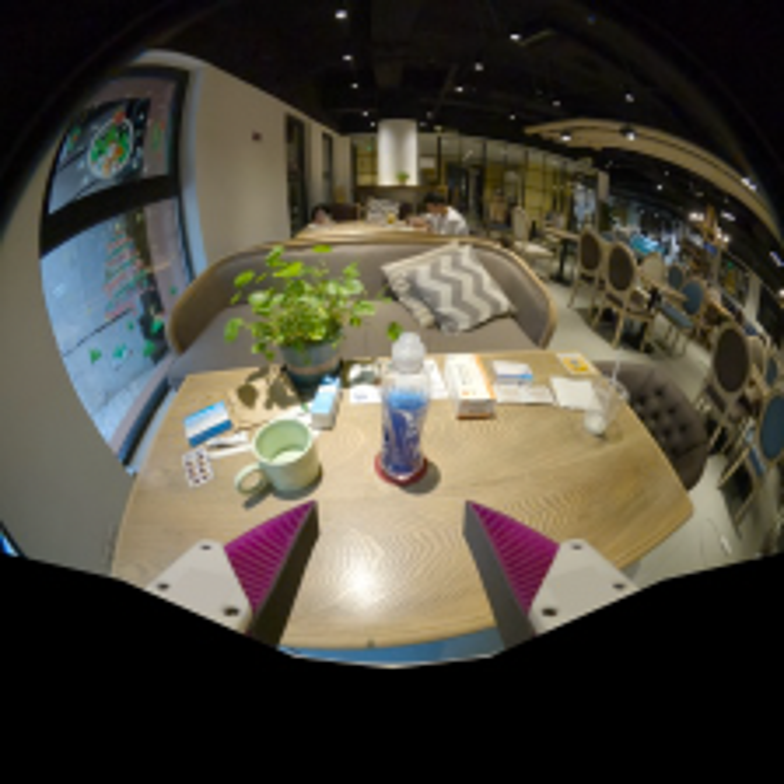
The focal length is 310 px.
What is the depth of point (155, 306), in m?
1.21
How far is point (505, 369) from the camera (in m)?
0.70
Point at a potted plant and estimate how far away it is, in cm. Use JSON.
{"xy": [306, 316], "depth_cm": 55.2}
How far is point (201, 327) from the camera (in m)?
1.30
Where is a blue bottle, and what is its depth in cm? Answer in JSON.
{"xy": [407, 386], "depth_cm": 36.8}
